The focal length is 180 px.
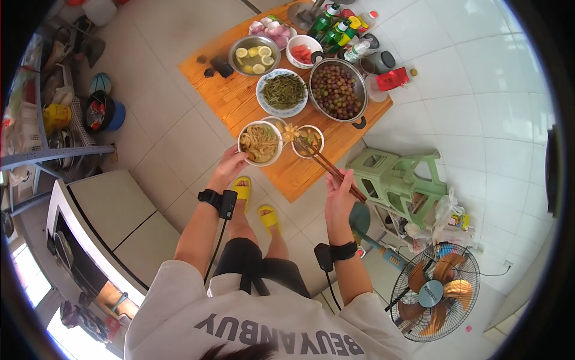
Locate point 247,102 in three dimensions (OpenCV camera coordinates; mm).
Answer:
(-122, -266, 668)

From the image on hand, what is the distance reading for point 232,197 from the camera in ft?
1.402

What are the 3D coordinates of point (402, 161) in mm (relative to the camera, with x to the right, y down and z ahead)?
(779, -65, 970)

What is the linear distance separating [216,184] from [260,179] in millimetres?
830

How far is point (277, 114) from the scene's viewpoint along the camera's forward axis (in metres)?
0.673

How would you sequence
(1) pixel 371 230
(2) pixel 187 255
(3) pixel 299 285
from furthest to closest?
(1) pixel 371 230, (3) pixel 299 285, (2) pixel 187 255

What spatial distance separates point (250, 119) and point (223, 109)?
113mm

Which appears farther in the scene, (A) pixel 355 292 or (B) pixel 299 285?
(B) pixel 299 285

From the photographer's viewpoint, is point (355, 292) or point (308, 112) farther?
point (308, 112)

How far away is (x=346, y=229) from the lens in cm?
37.4

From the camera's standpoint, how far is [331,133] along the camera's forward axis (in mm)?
754

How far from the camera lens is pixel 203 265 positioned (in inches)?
12.99

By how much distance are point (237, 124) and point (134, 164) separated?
0.928 metres

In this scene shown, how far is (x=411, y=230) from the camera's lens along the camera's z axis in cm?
88.8

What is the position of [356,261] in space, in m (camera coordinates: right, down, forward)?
(0.180, 0.209, 0.364)

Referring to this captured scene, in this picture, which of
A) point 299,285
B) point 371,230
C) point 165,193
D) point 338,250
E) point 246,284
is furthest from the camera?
point 371,230

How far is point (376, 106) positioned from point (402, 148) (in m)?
0.387

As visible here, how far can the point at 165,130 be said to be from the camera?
103.6 centimetres

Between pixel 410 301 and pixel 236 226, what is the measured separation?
0.981m

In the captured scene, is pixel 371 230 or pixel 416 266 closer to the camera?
pixel 416 266

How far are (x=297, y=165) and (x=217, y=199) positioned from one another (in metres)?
0.403

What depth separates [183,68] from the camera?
602 mm

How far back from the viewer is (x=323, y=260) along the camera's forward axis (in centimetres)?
37.4
